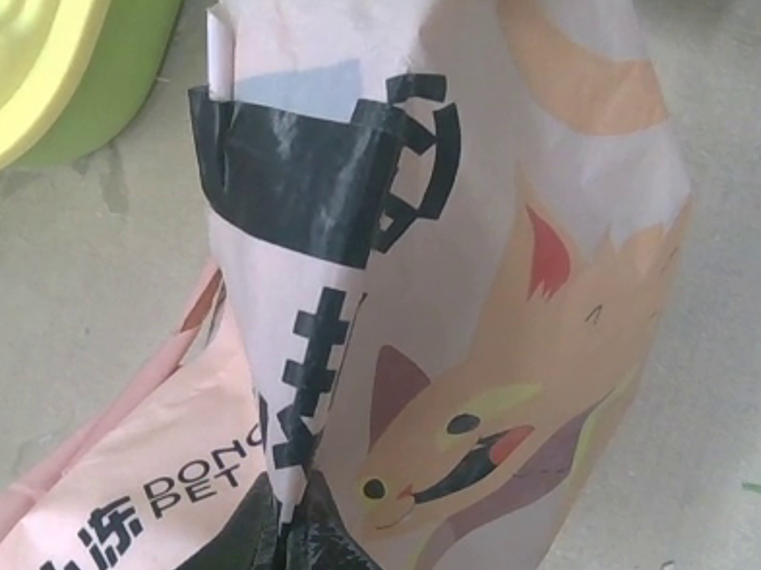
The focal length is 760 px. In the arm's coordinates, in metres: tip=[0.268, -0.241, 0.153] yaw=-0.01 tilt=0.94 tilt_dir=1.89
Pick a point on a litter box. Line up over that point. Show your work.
Litter box: pixel (28, 51)
Where the gripper would land: (458, 441)
Gap right in the image: about -0.109 m
Gap up in the image: about 0.123 m
Image right, in the arm's axes = (cos(yaw), sin(yaw)) = (cos(-0.01), sin(-0.01)) = (1.000, -0.010)
Image up, in the arm's axes = (-sin(yaw), cos(yaw)) = (0.010, 1.000)
Move = gap right * image right + gap up * image up = -0.109 * (1.000, -0.010) + 0.123 * (0.010, 1.000) = (-0.108, 0.124) m
Target = tip + move = (0.268, -0.241) + (-0.108, 0.124) = (0.160, -0.117) m
Distance to move = sqrt((-0.108)^2 + 0.124^2) = 0.164 m
Already lined up (within 0.02 m)? 0.164 >= 0.02, so no
